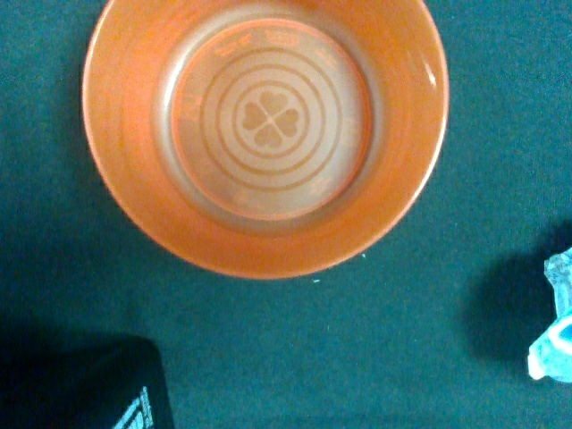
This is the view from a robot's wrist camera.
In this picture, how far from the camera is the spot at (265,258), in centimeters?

~19.2 centimeters

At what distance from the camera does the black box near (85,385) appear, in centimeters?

~16.5 centimeters

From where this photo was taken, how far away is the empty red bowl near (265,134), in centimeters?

~22.2 centimeters

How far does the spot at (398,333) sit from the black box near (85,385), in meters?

~0.123 meters

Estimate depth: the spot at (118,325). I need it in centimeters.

~22.7 centimeters

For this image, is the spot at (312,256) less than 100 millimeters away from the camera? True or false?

false

